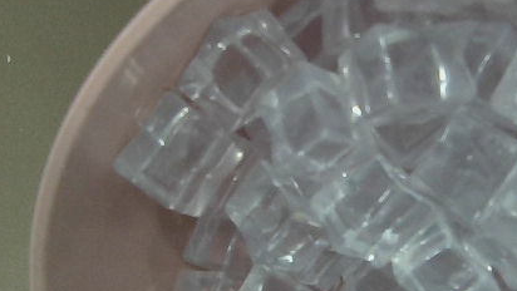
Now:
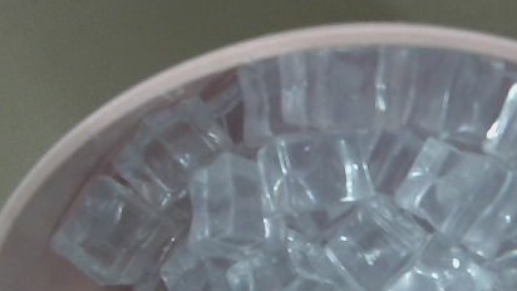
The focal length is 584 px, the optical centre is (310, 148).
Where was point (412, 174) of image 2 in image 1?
[508, 77]
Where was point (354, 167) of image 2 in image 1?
[445, 71]
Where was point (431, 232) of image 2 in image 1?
out of view
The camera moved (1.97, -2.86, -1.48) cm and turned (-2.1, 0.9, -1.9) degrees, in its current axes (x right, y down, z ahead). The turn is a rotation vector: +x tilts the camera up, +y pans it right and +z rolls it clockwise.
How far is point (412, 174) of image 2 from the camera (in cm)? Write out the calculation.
In image 1: (508, 77)
Lens distortion: small
Corrected for the turn = (508, 77) rotated by (2.1, -0.9, 1.9) degrees = (501, 62)
Parallax in y = 62 - 174 = -112 px
Pixels from centre = 62 - 148 = -86 px
Depth = (focal length × move down - pixels from centre × move ahead) / parallax = (584 × (-2.86) - (-86) × (-1.48)) / (-112) = (-1670.24 - 127.28) / (-112) = -1797.52 / (-112) = 16.0 cm
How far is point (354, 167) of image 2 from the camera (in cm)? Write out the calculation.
In image 1: (445, 71)
Lens distortion: small
Corrected for the turn = (445, 71) rotated by (2.1, -0.9, 1.9) degrees = (439, 54)
Parallax in y = 54 - 167 = -113 px
Pixels from centre = 54 - 148 = -94 px
Depth = (focal length × move down - pixels from centre × move ahead) / parallax = (584 × (-2.86) - (-94) × (-1.48)) / (-113) = (-1670.24 - 139.12) / (-113) = -1809.36 / (-113) = 16.0 cm
